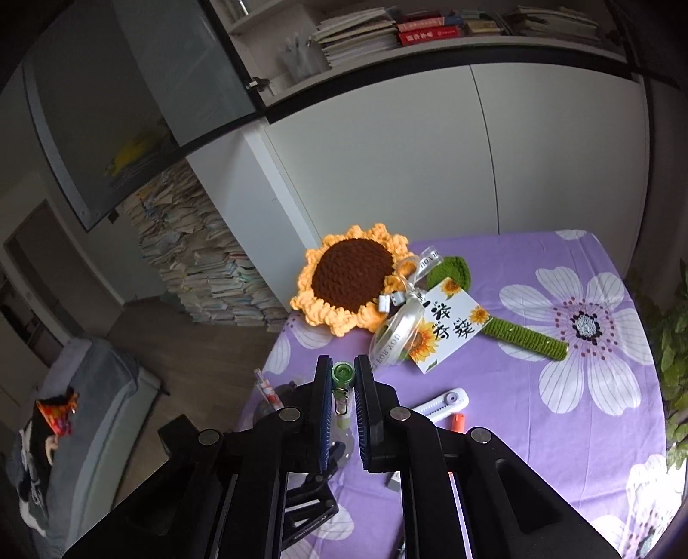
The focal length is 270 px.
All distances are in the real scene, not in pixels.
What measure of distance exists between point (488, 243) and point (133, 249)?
2.577 meters

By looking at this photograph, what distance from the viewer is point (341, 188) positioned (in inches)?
26.18

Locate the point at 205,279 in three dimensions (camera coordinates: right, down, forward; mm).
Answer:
(-687, -75, 1216)

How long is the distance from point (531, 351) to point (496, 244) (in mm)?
216

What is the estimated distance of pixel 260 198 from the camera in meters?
0.672

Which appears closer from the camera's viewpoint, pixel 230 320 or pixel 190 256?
pixel 190 256

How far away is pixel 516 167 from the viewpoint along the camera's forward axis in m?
0.476

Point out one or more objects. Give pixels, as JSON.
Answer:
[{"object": "book shelf", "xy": [430, 38]}]

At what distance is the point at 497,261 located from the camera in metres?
0.378

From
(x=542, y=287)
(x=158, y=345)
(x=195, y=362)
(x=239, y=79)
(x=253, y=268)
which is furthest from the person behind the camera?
(x=158, y=345)

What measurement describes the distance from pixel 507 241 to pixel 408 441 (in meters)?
0.452

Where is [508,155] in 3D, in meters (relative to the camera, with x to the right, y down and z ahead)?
(0.385, -0.321, 0.465)

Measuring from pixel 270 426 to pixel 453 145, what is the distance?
0.632m

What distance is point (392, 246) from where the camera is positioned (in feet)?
1.364

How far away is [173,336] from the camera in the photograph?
1.631m

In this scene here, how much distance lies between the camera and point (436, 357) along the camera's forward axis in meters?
0.290

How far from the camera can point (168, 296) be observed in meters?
1.695

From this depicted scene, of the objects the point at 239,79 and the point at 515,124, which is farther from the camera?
the point at 239,79
